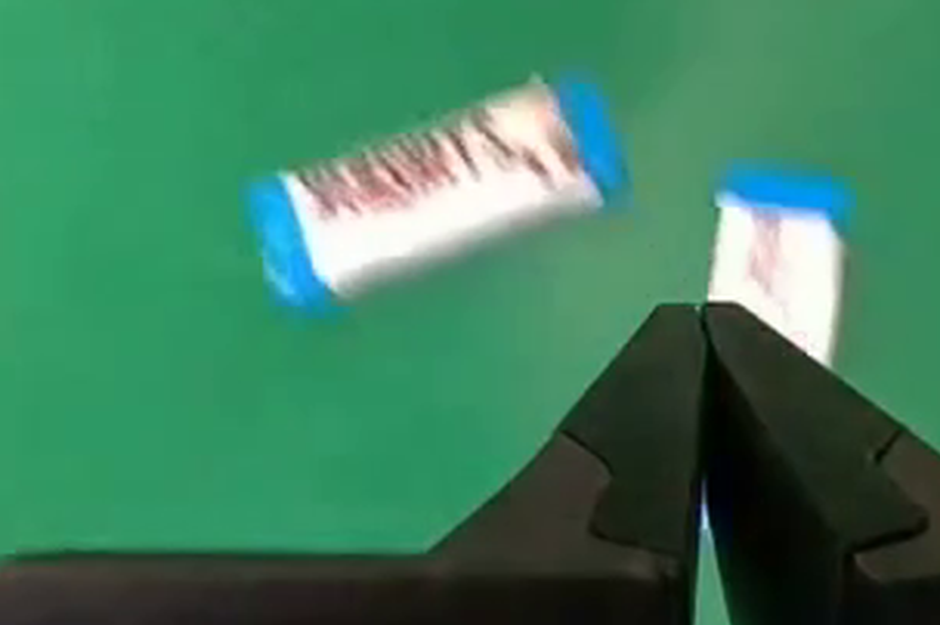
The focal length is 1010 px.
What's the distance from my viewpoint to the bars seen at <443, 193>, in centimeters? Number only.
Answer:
25.7
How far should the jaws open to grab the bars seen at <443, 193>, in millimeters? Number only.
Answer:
34
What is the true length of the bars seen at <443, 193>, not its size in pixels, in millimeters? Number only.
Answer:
97
